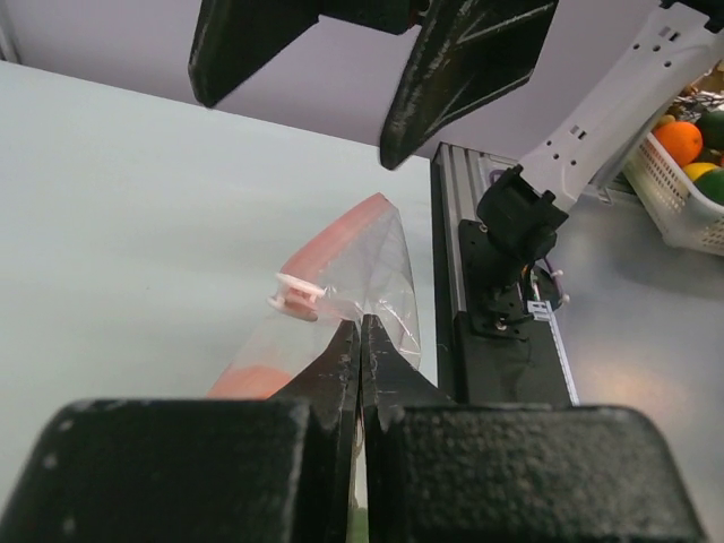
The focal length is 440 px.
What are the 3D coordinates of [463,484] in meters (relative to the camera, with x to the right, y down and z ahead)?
(0.007, 0.015, 0.030)

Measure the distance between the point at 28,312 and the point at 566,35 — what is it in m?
0.759

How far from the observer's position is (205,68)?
0.131 metres

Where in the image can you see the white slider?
(300, 296)

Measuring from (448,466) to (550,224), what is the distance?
0.456 meters

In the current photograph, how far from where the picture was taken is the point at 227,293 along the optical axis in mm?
473

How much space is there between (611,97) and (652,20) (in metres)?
0.071

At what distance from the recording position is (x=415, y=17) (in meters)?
0.171

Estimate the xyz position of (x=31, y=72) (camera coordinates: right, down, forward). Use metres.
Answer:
(-0.509, -0.297, 0.673)

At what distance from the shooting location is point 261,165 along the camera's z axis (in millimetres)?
637

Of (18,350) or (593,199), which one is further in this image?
(593,199)

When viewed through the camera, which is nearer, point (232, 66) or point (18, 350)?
point (232, 66)

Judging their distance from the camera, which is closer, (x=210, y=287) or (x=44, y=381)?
(x=44, y=381)

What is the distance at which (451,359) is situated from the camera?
490 mm

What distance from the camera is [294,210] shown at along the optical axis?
0.586 metres

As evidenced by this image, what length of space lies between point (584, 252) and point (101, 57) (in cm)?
82.1

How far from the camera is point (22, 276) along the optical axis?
0.432 meters

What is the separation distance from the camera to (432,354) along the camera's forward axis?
1.570 ft
